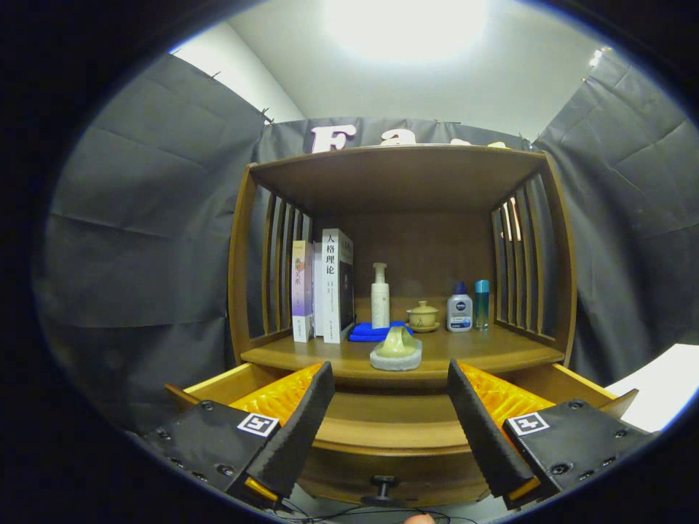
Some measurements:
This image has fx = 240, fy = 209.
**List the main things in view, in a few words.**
Wooden cabinet, books, bottles, blue cloth, lidded cup, gripper jaws, dark curtains

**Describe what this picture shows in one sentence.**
A wide-angle view past two black and orange gripper jaws shows a wooden cabinet holding books, bottles, a folded cloth and a lidded cup, with dark fabric hung around it.

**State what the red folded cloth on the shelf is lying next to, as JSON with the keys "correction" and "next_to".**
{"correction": "The folded cloth is blue, not red", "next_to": "a white pump bottle"}

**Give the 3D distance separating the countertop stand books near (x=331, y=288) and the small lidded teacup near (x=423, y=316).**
22.7 cm

